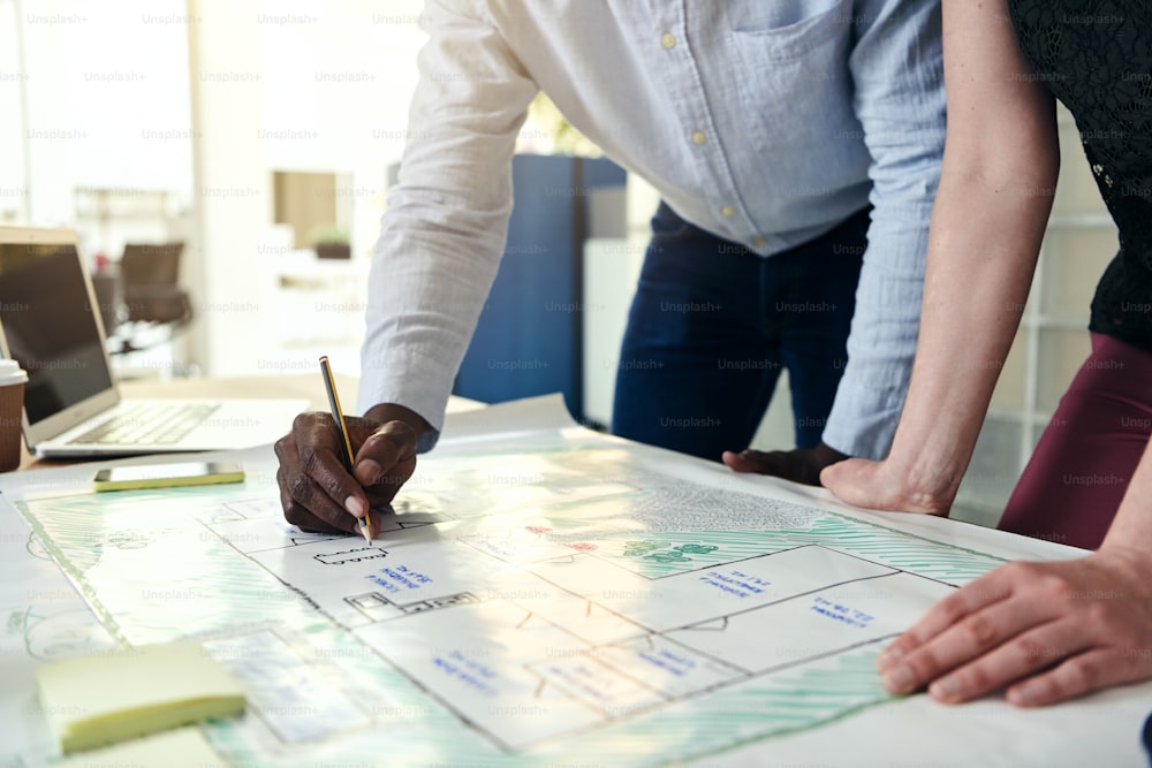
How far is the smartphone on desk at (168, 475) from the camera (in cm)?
93.0
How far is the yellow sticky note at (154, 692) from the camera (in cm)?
43.6
